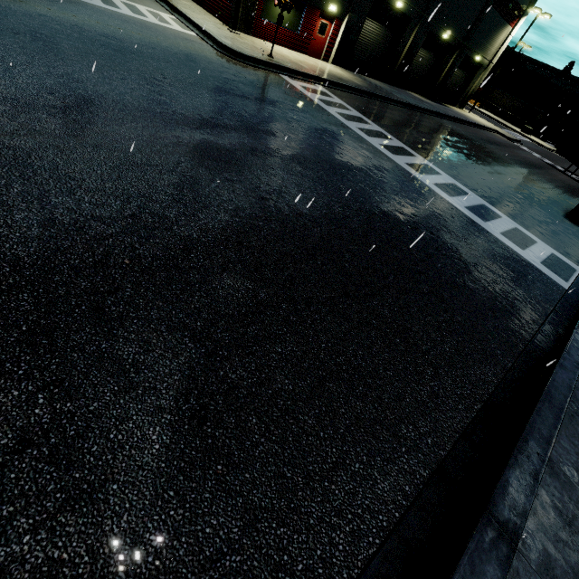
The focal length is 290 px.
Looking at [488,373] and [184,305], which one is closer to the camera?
[184,305]

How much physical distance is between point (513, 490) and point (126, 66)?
11521mm

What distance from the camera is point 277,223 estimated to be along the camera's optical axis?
522cm

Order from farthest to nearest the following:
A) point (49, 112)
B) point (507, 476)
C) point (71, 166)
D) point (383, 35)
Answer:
1. point (383, 35)
2. point (49, 112)
3. point (71, 166)
4. point (507, 476)

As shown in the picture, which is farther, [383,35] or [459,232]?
[383,35]

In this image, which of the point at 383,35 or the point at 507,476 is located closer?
the point at 507,476

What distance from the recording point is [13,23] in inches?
280

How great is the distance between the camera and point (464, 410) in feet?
12.4

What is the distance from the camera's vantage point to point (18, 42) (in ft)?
21.5

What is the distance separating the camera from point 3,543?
1.78m

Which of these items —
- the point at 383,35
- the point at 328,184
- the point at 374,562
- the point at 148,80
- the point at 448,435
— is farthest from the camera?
the point at 383,35

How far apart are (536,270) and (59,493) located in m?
10.7

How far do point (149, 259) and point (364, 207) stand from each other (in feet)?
16.8

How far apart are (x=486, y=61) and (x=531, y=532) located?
45416 millimetres

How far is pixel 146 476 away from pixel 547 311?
327 inches

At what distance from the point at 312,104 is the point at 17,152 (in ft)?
36.4

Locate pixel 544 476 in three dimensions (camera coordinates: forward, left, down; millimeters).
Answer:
(3182, -2799, 2053)

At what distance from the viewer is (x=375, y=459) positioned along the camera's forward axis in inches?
116

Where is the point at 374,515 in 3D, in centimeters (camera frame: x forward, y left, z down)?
(259, -76, 202)

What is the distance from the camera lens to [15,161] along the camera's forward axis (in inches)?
158

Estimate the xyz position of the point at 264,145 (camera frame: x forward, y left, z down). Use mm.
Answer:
(7445, 640, -3711)

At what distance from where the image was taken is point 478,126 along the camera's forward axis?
3070cm

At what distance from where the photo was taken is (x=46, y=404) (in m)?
2.31
